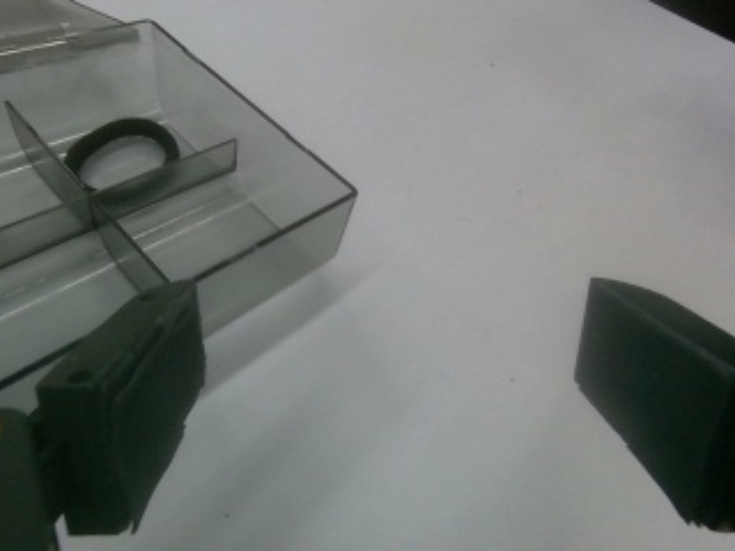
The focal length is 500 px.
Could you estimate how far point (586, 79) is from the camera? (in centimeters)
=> about 37.0 cm
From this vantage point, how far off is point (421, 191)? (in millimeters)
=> about 242 mm
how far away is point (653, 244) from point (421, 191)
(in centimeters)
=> about 12.6 cm
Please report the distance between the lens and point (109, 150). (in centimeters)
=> about 20.4 cm
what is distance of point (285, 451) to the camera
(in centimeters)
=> about 15.0 cm
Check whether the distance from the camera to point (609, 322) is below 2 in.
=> no
